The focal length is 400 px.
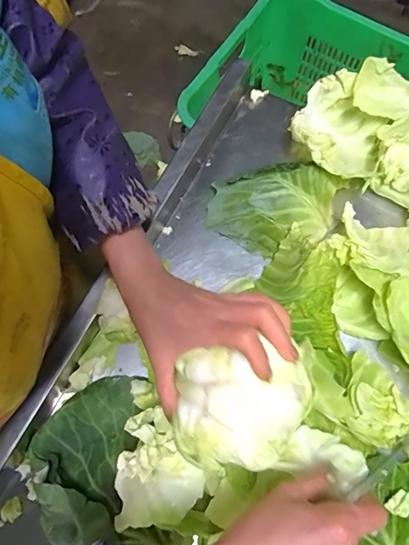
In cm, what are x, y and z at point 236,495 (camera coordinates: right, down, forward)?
(2.8, 19.6, 35.1)

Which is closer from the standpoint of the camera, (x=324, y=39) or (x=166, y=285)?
(x=166, y=285)

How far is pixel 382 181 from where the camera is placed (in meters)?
0.46

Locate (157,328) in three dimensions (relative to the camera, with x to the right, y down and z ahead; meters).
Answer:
(-0.039, 0.047, 0.333)

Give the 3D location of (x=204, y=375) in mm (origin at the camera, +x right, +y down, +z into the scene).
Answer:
(0, 83, 318)

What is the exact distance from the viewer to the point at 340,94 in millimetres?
495

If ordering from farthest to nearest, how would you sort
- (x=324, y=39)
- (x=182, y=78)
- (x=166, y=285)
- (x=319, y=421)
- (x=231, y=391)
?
(x=182, y=78) > (x=324, y=39) > (x=319, y=421) > (x=166, y=285) > (x=231, y=391)

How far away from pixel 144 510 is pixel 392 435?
0.25 meters

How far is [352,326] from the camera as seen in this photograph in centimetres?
43.2

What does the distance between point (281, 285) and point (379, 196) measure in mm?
177

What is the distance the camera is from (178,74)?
1.47 meters

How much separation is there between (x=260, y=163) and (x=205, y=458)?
1.129 ft

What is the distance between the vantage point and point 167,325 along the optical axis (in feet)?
1.08

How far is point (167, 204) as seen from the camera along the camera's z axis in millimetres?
491

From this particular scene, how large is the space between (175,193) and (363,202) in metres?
0.23

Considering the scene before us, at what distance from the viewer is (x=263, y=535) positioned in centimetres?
26.3

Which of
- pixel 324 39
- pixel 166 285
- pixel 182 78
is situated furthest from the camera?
pixel 182 78

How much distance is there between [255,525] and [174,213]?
0.33m

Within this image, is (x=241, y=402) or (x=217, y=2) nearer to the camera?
(x=241, y=402)

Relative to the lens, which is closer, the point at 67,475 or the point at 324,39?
the point at 67,475

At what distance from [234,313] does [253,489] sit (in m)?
0.16

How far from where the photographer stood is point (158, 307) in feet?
1.09

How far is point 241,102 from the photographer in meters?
0.53
